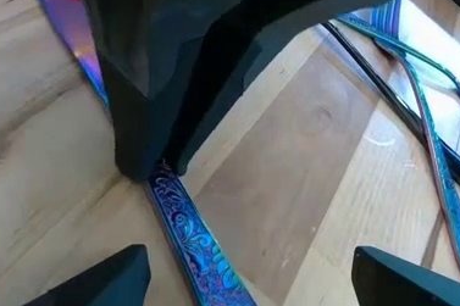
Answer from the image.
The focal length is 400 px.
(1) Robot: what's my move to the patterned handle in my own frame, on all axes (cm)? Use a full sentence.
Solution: The arm brings its fingertips to the patterned handle by translating the gripper 0.7 cm left, 0.7 cm down and 0.5 cm forward.
